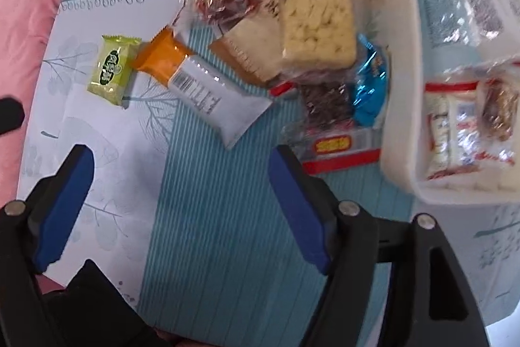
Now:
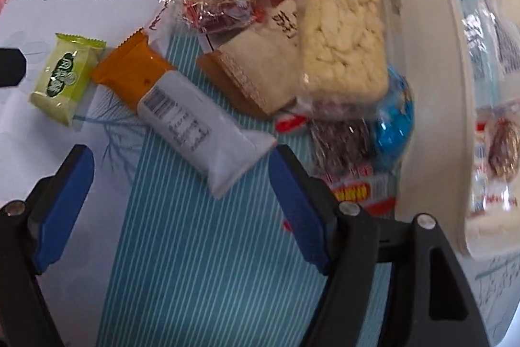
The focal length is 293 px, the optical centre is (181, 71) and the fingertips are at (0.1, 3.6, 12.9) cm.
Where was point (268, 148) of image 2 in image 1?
[266, 110]
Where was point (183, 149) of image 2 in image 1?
[202, 114]
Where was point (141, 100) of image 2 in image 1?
[169, 81]
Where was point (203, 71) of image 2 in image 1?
[216, 53]
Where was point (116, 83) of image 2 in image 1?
[151, 69]
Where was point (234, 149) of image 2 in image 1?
[240, 111]
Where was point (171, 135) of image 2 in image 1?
[193, 104]
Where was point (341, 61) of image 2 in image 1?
[313, 37]
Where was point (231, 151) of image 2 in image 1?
[237, 113]
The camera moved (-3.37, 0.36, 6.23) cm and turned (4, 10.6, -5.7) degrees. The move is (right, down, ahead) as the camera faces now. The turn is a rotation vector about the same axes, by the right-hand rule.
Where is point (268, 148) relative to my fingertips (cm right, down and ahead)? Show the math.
Match in image 1: (266, 110)
Lens distortion: small
Without the rotation = (266, 110) rotated by (-4, -10.6, 5.7) degrees = (205, 135)
Shift in x = 205 - 268 = -63 px
Pixels from centre = 205 - 181 = 24 px
Depth = (focal length * move right - pixels from centre * move ahead) / shift = (293 * (-3.37) - 24 * 6.23) / (-63) = (-987.41 - 149.52) / (-63) = -1136.93 / (-63) = 18.0 cm
Right of the camera ~ 5.7 cm
Down from the camera ~ 5.1 cm
Offset = (right, down, depth) - fingertips = (5.7, 5.1, 18.0) - (0.1, 3.6, 12.9) = (5.6, 1.5, 5.1) cm
Between the fingers? no
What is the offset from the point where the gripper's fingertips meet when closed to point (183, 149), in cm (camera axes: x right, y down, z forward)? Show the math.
Match in image 1: (202, 114)
Lens distortion: small
Without the rotation = (202, 114) rotated by (-4, -10.6, 5.7) degrees = (142, 135)
Shift in x = 142 - 183 = -41 px
Pixels from centre = 142 - 181 = -39 px
Depth = (focal length * move right - pixels from centre * move ahead) / shift = (293 * (-3.37) - (-39) * 6.23) / (-41) = (-987.41 - (-242.97)) / (-41) = -744.44 / (-41) = 18.2 cm
Right of the camera = (x - centre x) * depth / focal length = (183 - 181) * 18.2 / 293 = 0.1 cm
Down from the camera = (y - centre y) * depth / focal length = (149 - 71) * 18.2 / 293 = 4.8 cm
Offset = (right, down, depth) - fingertips = (0.1, 4.8, 18.2) - (0.1, 3.6, 12.9) = (0.0, 1.2, 5.3) cm
Between the fingers? no
